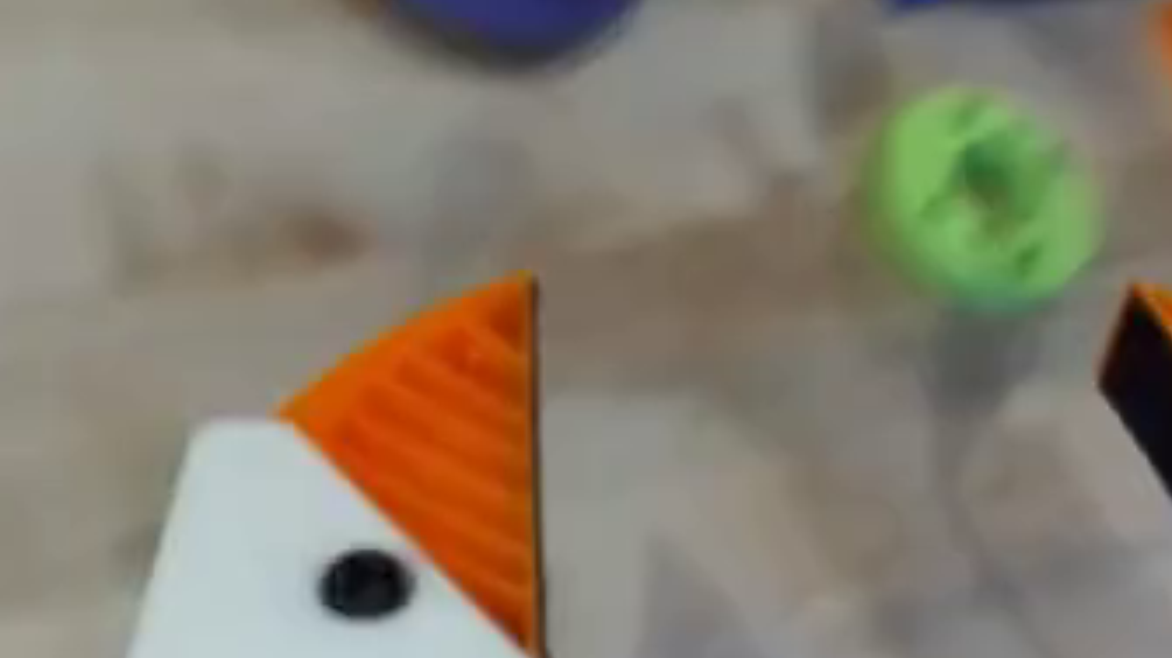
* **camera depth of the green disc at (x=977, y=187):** 49 centimetres
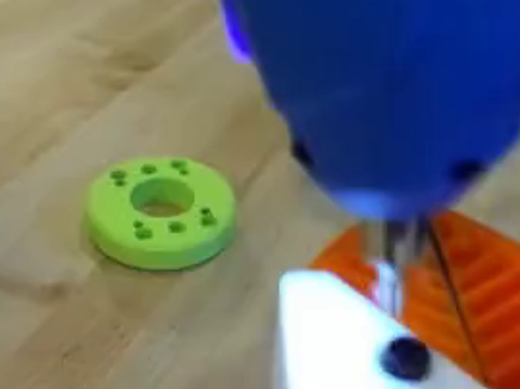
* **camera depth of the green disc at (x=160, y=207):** 43 centimetres
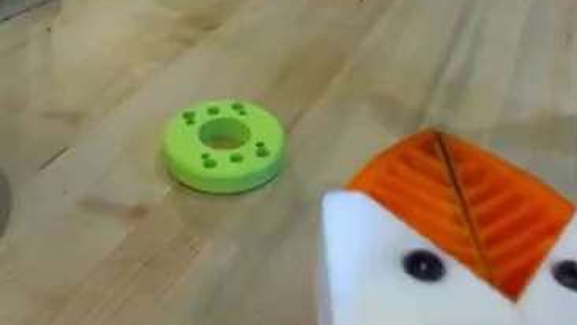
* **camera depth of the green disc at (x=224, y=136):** 43 centimetres
